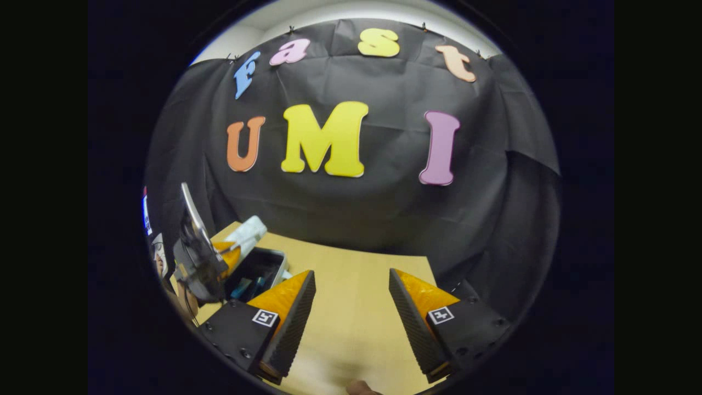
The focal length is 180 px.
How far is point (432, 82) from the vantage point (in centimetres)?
47.8

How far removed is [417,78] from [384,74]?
0.132 meters

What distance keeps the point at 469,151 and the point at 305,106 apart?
0.703 m

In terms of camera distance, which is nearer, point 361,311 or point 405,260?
point 361,311

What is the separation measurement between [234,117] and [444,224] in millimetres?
1215

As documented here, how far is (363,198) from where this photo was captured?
0.668 m

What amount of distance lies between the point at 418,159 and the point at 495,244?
0.679 meters

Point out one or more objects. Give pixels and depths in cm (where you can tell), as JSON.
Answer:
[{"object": "lid", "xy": [248, 230]}, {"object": "table", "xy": [356, 318], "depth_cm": 41.1}]

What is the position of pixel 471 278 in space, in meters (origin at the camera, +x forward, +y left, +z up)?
(0.759, -0.726, -0.538)

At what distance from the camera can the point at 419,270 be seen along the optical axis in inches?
24.82

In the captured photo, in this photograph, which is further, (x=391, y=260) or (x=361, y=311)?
(x=391, y=260)

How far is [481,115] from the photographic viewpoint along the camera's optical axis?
0.489 meters

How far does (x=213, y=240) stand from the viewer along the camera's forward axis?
64.3cm

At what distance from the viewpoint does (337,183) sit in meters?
0.669

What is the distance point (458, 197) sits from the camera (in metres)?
0.627

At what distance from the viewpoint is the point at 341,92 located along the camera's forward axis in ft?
1.816

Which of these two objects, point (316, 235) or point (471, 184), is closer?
point (471, 184)

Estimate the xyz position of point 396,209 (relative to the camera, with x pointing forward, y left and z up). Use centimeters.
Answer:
(67.2, -17.8, -3.7)
